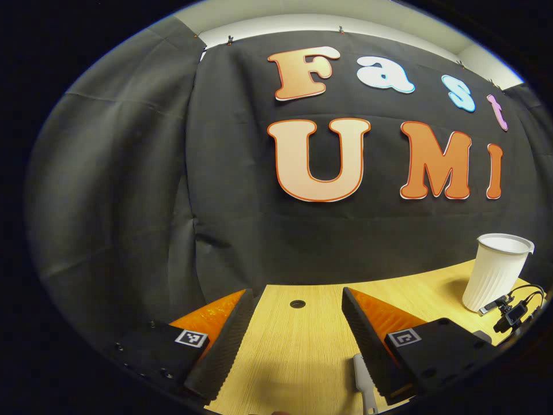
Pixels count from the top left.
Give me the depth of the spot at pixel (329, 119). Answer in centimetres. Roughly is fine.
49 centimetres
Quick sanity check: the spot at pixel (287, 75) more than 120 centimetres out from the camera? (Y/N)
N
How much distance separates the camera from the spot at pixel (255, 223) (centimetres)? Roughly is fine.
58 centimetres
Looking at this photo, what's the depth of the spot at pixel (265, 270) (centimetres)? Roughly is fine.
61 centimetres
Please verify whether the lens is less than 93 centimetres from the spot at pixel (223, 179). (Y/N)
Y
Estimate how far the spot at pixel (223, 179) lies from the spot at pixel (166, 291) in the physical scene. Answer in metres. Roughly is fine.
0.43 metres
